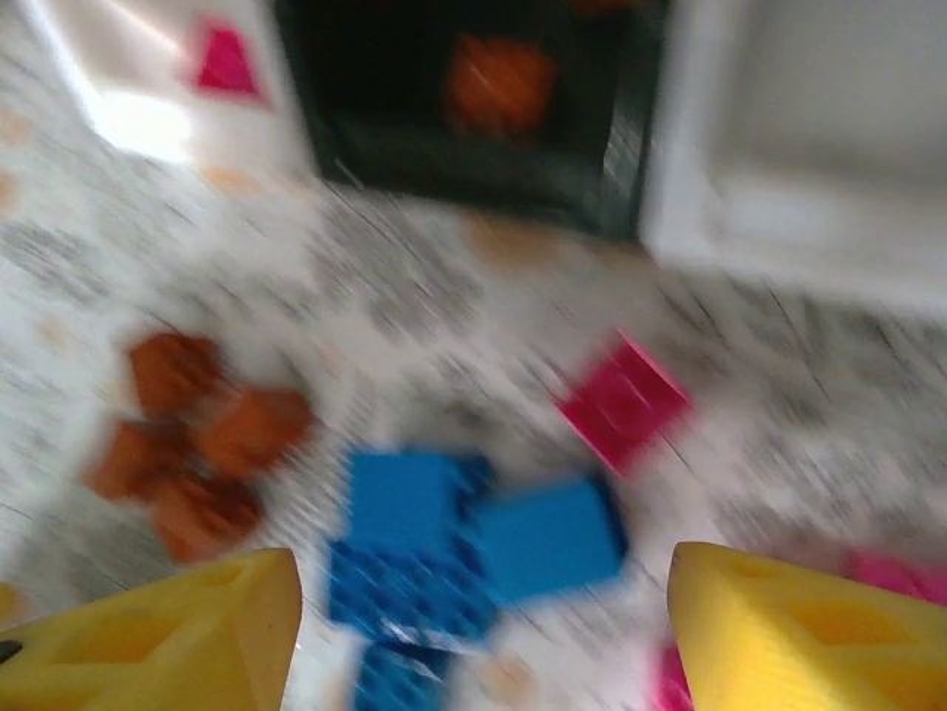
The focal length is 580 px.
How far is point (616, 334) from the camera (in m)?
0.199
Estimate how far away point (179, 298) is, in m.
0.273
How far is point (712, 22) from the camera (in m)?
0.122
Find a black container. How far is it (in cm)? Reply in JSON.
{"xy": [370, 59], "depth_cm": 20.3}
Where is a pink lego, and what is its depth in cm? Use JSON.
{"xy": [619, 408], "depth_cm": 17.5}
